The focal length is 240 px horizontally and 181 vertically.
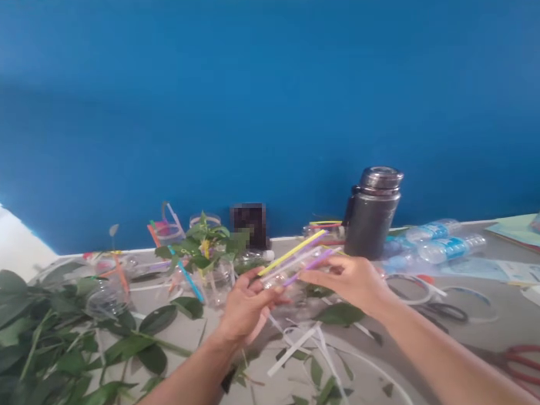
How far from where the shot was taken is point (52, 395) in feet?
0.905

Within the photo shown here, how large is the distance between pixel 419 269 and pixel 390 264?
0.240ft

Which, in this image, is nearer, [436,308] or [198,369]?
[198,369]

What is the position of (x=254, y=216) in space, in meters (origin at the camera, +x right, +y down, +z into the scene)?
(-0.037, 0.045, 0.567)

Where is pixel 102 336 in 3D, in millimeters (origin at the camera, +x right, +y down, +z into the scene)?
(-276, 293, 363)

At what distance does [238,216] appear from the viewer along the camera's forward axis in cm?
55.5

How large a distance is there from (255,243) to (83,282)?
0.344 m

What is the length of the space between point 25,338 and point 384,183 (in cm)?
66.9

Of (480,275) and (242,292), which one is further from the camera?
(480,275)

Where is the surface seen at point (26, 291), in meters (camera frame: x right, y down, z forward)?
(-0.443, 0.215, 0.409)

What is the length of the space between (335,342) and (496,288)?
1.158 ft

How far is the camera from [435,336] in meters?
0.251

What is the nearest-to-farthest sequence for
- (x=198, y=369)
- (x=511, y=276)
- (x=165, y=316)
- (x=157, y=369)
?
(x=198, y=369) < (x=157, y=369) < (x=165, y=316) < (x=511, y=276)

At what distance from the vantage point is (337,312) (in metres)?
0.401

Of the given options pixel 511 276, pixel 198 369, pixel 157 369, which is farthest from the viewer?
pixel 511 276

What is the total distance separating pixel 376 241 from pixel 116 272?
554mm

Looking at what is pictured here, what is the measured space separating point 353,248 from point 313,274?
27.3cm

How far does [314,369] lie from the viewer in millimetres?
307

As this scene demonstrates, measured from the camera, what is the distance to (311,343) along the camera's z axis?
34.0 centimetres

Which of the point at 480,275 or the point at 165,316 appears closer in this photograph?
the point at 165,316

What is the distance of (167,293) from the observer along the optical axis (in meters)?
0.457

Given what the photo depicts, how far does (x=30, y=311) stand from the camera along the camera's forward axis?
0.377 m

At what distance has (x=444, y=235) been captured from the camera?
0.574 meters
